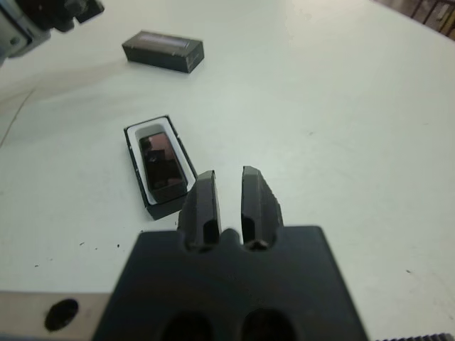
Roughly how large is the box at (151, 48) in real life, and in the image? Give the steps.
Actual size ≈ 12.0 cm
Edges: (123, 44), (203, 58)
Apparent size = √((203 - 123)² + (58 - 44)²) = 81 px
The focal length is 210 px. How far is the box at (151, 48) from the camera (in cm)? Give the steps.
Distance from the camera = focal length · actual size / apparent size = 210 · 12.0 / 81 = 31.1 cm
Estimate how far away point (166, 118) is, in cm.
22.7
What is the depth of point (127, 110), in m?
0.269
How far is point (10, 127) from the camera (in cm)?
25.6
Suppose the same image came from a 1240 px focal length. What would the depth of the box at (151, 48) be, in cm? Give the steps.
Distance from the camera = focal length · actual size / apparent size = 1240 · 12.0 / 81 = 183.7 cm
